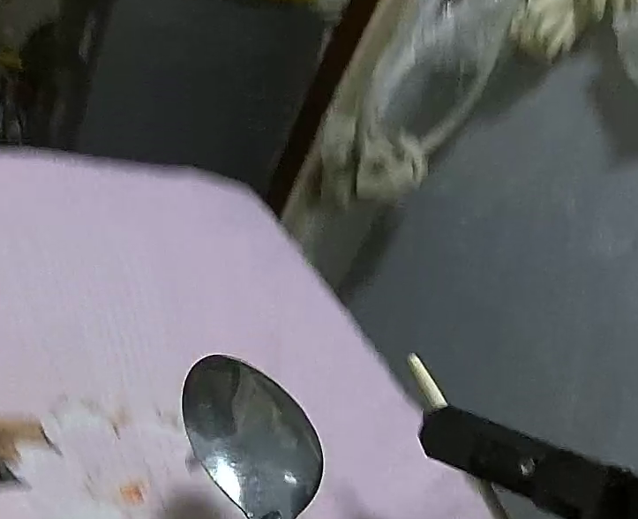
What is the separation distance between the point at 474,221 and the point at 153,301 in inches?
25.22

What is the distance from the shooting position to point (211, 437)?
11.8 cm

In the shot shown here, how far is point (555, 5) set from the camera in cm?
64.8

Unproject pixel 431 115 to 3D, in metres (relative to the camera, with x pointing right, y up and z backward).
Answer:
(0.181, 0.240, -0.855)

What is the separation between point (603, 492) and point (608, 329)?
0.606 metres

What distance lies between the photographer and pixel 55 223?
321 millimetres

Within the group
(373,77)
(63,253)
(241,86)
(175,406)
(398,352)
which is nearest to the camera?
(175,406)

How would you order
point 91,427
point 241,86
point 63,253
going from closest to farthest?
point 91,427 → point 63,253 → point 241,86

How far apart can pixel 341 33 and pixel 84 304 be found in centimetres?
78.6

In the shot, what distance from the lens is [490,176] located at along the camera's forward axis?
2.677ft

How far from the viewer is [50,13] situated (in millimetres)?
1583

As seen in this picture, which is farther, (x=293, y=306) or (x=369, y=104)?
(x=369, y=104)

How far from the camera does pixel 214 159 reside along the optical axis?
1.252m

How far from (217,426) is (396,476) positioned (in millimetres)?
174

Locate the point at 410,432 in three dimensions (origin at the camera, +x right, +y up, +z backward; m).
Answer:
(0.055, -0.099, -0.302)

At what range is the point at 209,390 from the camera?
0.129 metres

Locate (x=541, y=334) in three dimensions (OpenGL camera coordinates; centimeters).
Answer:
(31.4, -9.1, -71.8)

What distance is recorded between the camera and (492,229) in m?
0.806

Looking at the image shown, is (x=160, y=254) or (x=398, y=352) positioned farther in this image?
(x=398, y=352)

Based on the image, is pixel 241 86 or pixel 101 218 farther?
pixel 241 86

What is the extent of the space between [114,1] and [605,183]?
34.51 inches

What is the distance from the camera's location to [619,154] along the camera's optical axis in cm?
64.6

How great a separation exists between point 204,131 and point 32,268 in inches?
38.03
